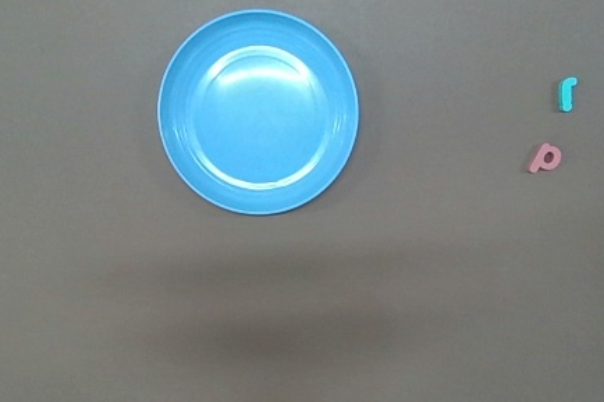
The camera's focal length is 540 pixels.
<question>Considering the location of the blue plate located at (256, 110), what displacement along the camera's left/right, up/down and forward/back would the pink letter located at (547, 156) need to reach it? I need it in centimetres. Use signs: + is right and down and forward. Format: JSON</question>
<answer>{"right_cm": -30.1, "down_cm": -4.5, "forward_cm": -0.9}</answer>
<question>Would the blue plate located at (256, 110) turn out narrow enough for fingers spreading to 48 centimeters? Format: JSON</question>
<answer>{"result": true}</answer>
